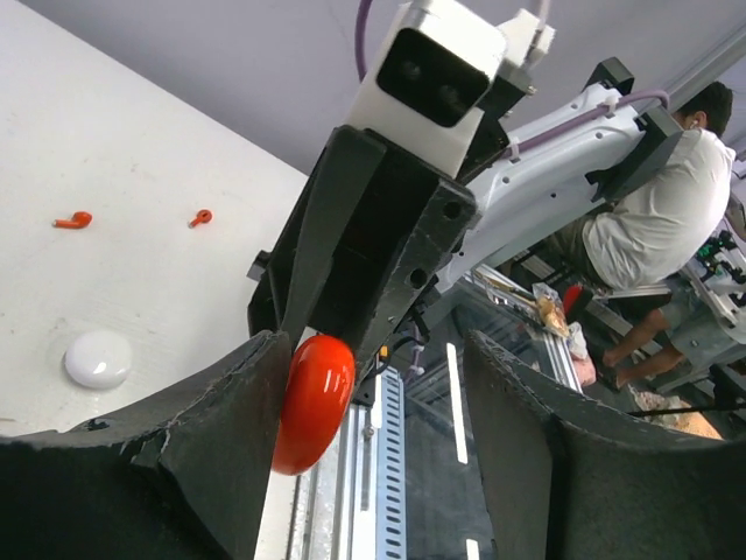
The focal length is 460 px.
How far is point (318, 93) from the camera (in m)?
0.68
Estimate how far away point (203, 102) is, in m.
0.68
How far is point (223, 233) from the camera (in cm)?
54.6
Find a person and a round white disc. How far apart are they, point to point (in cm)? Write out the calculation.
Person: at (653, 222), depth ~ 160.5 cm
Round white disc: at (98, 358), depth ~ 36.0 cm
Offset across the image ~ 124.2 cm
Depth offset = 160.5 - 36.0 = 124.5 cm
Total distance = sqrt(offset across the image**2 + depth offset**2) = sqrt(124.2**2 + 124.5**2) = 175.9 cm
